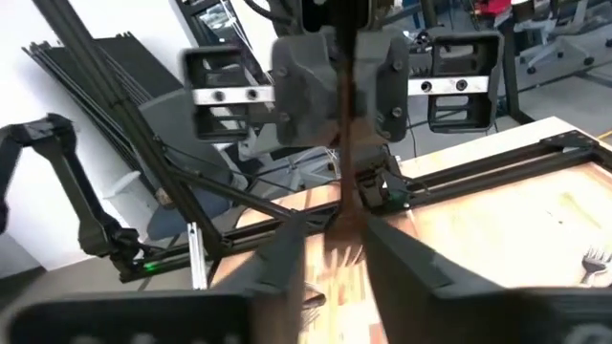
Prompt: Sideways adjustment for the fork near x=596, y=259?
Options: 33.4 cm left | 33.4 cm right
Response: 33.4 cm right

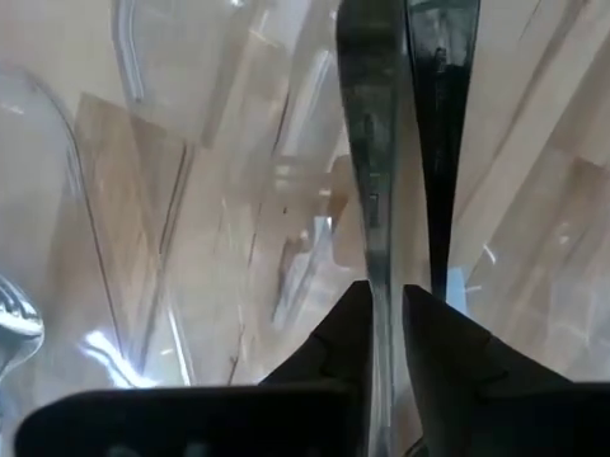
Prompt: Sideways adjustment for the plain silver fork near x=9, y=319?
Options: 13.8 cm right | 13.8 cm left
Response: 13.8 cm left

